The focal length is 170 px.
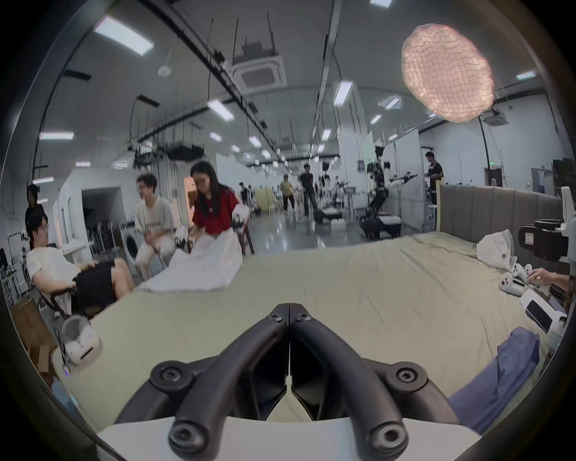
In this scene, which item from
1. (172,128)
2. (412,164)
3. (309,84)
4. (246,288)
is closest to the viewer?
(246,288)

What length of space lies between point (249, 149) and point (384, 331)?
8.155 metres

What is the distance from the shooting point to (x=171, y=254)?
1338 millimetres

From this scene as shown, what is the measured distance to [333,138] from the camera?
21.042 ft

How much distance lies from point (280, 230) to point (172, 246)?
2.981 m

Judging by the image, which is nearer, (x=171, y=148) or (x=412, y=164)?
(x=412, y=164)

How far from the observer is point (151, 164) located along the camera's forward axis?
549.5 centimetres

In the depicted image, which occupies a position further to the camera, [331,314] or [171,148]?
[171,148]

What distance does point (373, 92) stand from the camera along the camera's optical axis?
15.485 ft

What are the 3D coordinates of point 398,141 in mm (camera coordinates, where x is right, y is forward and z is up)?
(2198, 2627, 1794)

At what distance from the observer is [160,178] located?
19.163ft

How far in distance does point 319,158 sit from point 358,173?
83.49 inches

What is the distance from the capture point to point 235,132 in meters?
6.542

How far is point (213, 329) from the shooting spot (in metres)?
0.424

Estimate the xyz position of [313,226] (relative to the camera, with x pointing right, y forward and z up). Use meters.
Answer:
(0.628, 4.152, 0.112)

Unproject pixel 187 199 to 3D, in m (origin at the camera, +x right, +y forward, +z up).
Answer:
(-4.539, 6.734, 1.409)

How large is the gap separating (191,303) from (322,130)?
7644 mm

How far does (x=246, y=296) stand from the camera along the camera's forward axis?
1.994 ft

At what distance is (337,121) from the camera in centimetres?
528.3

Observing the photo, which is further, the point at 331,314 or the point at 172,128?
the point at 172,128

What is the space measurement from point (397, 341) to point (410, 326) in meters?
0.067

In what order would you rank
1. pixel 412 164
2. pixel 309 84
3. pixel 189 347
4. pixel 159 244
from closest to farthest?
pixel 189 347 < pixel 159 244 < pixel 412 164 < pixel 309 84

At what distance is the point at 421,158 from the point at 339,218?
7.421 ft
